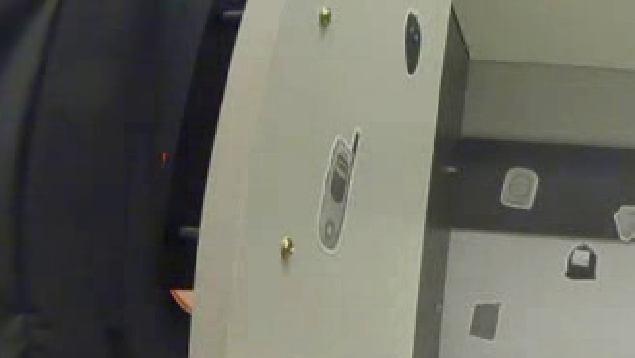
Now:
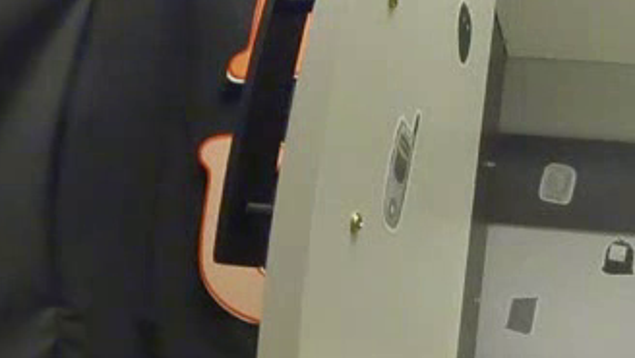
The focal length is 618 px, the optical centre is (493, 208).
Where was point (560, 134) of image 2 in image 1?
[522, 138]
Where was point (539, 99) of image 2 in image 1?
[500, 103]
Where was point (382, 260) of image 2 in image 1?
[321, 279]
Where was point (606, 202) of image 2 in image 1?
[569, 206]
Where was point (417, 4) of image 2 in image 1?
[353, 19]
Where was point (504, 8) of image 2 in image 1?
[461, 13]
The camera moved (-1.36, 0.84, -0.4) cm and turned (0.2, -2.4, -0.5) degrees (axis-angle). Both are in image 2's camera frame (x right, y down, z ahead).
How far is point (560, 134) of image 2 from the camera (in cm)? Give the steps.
Same point in image 1: (522, 138)
Lens distortion: too large to triangulate
Depth by eye: about 62.5 cm
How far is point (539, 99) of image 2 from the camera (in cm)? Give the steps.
Same point in image 1: (500, 103)
Lens distortion: too large to triangulate
Depth by eye: about 63.1 cm
